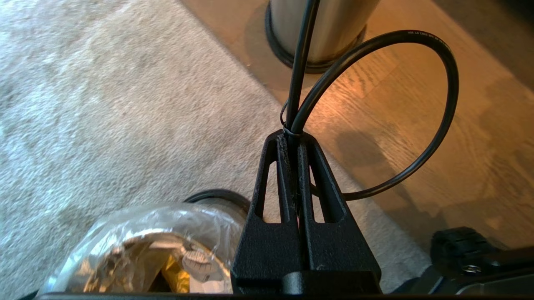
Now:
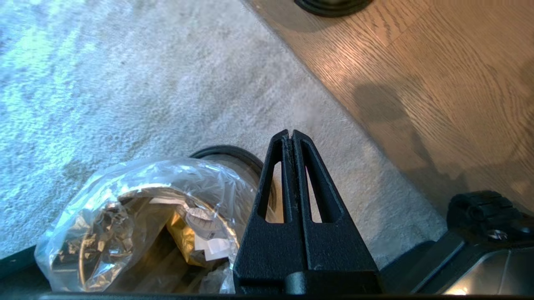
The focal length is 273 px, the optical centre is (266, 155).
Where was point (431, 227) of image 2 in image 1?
[417, 264]
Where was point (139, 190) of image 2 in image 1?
[143, 235]
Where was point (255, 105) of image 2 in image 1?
[247, 151]
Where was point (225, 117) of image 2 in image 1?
[219, 163]
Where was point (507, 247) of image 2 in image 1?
[480, 281]
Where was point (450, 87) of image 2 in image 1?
[421, 132]
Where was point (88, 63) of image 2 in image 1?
[91, 115]
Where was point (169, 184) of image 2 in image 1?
[170, 229]
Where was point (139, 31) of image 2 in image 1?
[141, 86]
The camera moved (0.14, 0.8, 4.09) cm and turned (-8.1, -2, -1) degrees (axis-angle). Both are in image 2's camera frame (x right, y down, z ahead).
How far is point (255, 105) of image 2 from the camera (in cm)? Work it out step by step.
In image 1: (247, 151)
Lens distortion: small
With the camera's turn undone = (247, 151) rotated by (8.1, 2, 1) degrees = (257, 112)
Shift in y = 112 - 105 = 7 px, too small to triangulate
Estimated depth ≈ 56.4 cm
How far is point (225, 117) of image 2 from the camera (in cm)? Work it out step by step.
In image 1: (219, 163)
Lens distortion: small
With the camera's turn undone = (219, 163) rotated by (8.1, 2, 1) degrees = (229, 124)
Shift in y = 124 - 117 = 7 px, too small to triangulate
Estimated depth ≈ 57.1 cm
